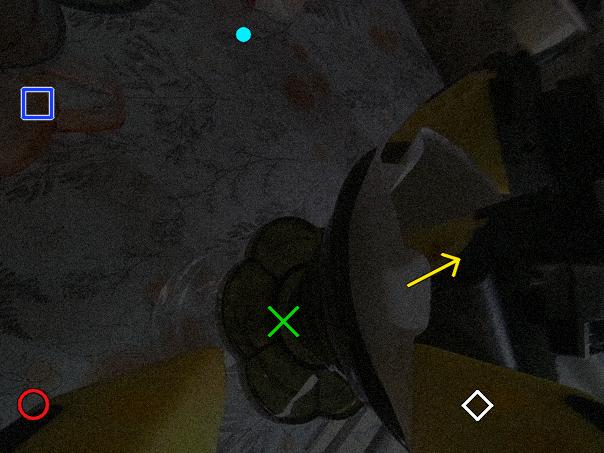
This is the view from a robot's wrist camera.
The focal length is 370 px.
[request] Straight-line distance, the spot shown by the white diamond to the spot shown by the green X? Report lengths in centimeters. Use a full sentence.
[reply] The real-world distance between the spot shown by the white diamond and the spot shown by the green X is approximately 10 cm.
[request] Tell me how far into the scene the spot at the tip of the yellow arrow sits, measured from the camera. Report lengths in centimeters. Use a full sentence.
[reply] Judging by eye, the spot at the tip of the yellow arrow is 9 cm from the camera.
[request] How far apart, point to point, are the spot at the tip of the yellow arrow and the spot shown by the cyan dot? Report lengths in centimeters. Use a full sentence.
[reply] The segment joining the spot at the tip of the yellow arrow and the spot shown by the cyan dot has a length of 33 cm.
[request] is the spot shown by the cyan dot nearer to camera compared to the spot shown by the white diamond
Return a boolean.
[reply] false
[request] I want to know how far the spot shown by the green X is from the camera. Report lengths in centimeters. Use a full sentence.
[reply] From the lens, the spot shown by the green X is about 16 cm away.
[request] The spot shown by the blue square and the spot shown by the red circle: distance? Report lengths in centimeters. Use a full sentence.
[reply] As the crow flies, the spot shown by the blue square to the spot shown by the red circle is 15 cm.
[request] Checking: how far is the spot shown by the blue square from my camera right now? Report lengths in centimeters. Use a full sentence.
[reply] The spot shown by the blue square lies at roughly 19 cm from the camera.
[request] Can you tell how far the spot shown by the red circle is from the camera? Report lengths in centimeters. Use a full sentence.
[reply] The camera sees the spot shown by the red circle at a depth of 18 cm.
